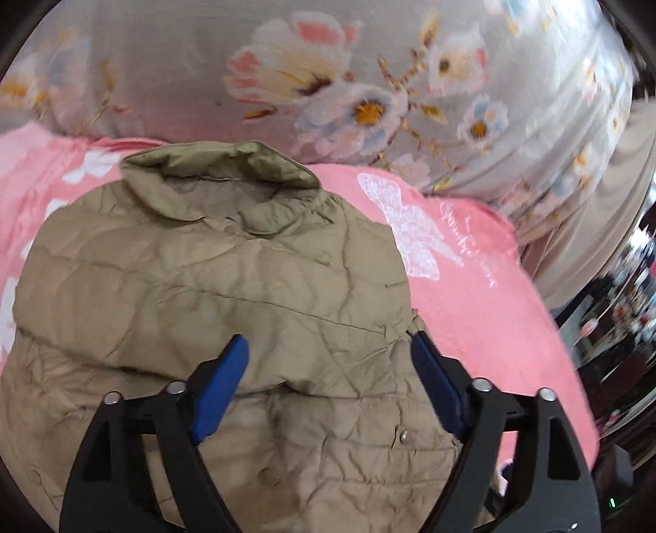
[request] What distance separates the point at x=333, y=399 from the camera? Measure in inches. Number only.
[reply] 7.2
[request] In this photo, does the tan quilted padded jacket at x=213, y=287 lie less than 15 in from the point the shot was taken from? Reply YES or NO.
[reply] YES
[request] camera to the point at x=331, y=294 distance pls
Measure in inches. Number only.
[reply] 10.1
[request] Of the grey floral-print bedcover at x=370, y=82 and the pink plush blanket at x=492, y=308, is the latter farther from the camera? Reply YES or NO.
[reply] YES
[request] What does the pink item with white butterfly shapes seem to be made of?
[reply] Soft fabric
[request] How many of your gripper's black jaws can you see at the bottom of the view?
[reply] Two black gripper jaws are visible.
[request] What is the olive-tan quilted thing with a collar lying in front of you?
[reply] A padded jacket
